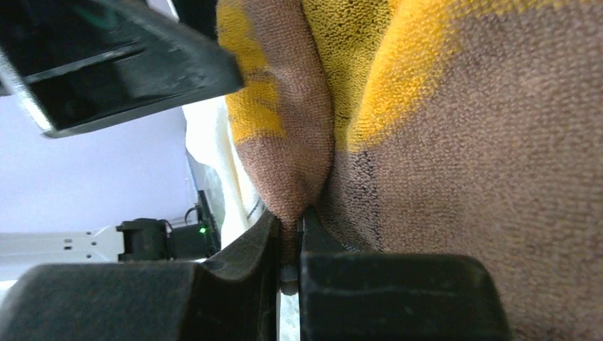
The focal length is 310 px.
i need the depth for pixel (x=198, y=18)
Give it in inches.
6.9 in
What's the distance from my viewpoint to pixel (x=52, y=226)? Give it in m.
0.710 m
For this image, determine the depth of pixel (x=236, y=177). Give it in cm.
27.6 cm
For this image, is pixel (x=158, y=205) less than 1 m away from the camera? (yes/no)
yes
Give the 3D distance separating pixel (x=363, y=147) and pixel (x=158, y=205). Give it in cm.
83.0 cm
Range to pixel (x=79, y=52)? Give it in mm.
118 mm
